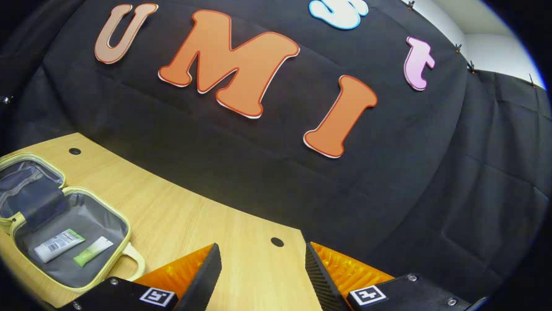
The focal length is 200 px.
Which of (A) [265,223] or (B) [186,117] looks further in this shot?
(A) [265,223]

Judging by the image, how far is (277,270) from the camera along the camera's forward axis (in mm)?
495

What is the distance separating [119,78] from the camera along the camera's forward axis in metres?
0.48

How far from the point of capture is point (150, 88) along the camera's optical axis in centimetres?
52.0

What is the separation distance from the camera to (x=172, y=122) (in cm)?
57.2

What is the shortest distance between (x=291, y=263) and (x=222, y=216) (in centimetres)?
29.9

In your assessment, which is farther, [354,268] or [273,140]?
[273,140]

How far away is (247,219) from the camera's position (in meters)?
0.69

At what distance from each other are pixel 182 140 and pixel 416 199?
105.0 cm

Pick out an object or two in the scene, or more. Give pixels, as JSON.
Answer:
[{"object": "white tube", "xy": [58, 244]}, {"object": "green tube", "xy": [92, 250]}]

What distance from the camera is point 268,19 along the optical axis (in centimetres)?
48.2

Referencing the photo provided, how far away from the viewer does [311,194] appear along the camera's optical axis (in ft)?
2.32

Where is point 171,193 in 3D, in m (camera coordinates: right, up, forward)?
(-0.362, -0.151, 0.609)

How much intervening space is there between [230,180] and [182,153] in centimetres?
19.6

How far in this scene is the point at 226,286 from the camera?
0.36 meters

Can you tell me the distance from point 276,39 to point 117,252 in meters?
0.73

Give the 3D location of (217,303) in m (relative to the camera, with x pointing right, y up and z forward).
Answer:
(-0.118, -0.363, 0.299)
